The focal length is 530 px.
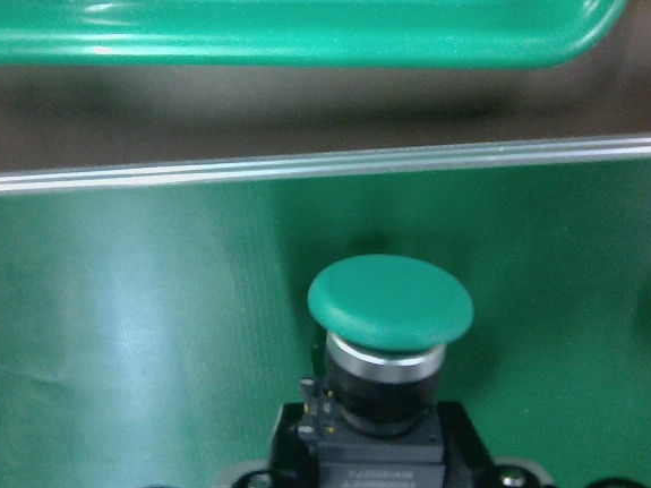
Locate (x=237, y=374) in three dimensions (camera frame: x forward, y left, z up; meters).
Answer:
(0.162, 0.027, -0.040)

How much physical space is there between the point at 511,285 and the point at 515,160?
37 mm

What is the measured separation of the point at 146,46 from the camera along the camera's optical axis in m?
0.171

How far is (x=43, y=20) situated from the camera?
0.576ft

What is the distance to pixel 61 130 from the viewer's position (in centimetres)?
20.5

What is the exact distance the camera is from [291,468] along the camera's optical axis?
0.394 feet

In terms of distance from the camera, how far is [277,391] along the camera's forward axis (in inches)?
6.46

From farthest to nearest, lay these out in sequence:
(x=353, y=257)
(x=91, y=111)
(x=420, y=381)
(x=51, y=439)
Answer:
(x=91, y=111) → (x=51, y=439) → (x=353, y=257) → (x=420, y=381)

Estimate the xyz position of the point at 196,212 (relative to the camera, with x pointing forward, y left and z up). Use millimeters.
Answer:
(145, 35, 9)

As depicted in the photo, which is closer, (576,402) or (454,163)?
(454,163)

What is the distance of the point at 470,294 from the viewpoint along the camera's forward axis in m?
0.153

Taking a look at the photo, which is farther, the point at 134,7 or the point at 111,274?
the point at 134,7

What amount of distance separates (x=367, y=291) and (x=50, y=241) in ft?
0.294

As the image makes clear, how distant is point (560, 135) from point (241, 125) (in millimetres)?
125

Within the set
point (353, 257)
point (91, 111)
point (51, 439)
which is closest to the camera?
point (353, 257)

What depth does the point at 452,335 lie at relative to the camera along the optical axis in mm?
124

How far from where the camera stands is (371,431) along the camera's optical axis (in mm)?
132

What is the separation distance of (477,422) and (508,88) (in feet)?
0.400

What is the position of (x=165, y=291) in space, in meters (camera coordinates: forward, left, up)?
(0.153, 0.046, -0.014)

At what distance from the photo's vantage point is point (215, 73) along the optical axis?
0.648 feet

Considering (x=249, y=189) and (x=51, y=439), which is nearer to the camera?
(x=249, y=189)

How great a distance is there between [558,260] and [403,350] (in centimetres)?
5.8
